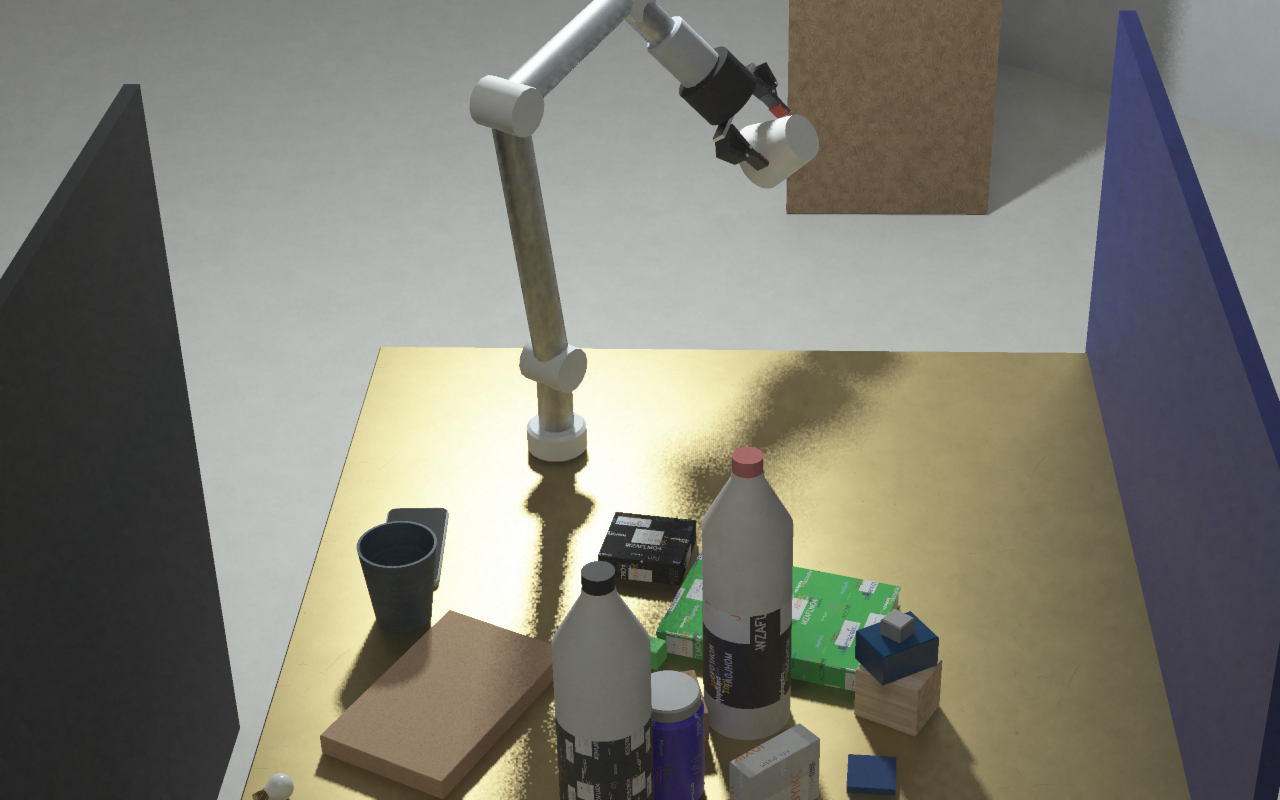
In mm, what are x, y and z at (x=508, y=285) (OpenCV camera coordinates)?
(-264, -230, 4362)

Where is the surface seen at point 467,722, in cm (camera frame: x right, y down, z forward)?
(-17.2, 32.1, 216.6)

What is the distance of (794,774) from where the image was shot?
2054 millimetres

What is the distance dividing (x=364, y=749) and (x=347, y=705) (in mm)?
103

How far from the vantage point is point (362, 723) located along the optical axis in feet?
7.113

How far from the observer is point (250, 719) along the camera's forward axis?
323.9 centimetres

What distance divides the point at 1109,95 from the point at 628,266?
1373 mm

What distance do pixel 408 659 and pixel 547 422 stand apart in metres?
0.435

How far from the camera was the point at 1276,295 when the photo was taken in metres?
4.256

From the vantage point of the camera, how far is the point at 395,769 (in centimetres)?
211.9

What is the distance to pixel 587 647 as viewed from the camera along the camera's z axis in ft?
6.222

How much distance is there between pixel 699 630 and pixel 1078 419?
0.645m

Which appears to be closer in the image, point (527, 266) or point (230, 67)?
point (527, 266)

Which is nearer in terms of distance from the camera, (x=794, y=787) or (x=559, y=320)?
(x=794, y=787)

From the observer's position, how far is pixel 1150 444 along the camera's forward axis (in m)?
2.320

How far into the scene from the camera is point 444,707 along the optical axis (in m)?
2.186
